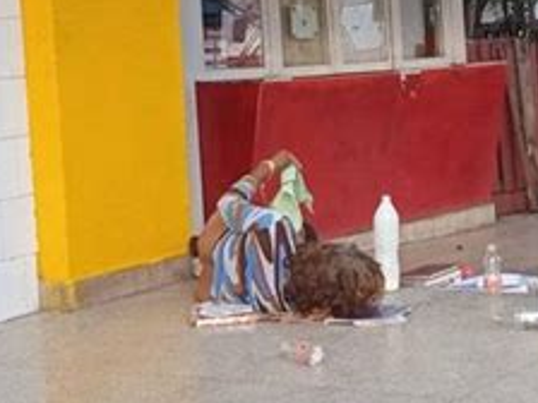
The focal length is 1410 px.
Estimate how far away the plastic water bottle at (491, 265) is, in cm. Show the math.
Edges: (492, 243), (493, 293)
Real span ≈ 26.0 cm
Span in the image = √((493 - 492)² + (293 - 243)²) = 50 px
Depth = focal length × real span / span in the image = 1410 × 26.0 / 50 = 733.2 cm
